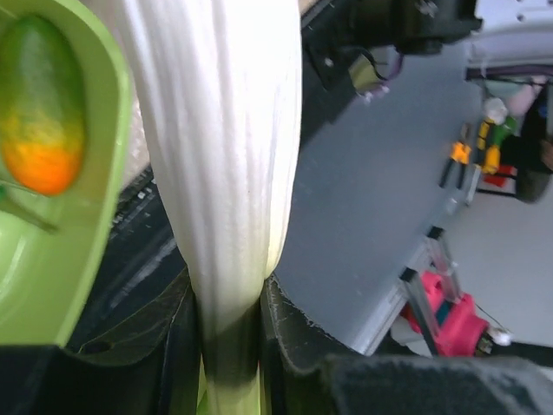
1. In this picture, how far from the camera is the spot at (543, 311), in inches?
81.2 inches.
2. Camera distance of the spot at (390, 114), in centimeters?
60.4 centimeters.
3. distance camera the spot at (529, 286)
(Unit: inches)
82.8 inches.
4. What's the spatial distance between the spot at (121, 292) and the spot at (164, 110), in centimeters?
32.9 centimeters.
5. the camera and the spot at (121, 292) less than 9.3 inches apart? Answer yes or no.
No.
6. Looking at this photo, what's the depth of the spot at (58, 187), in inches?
10.4 inches.
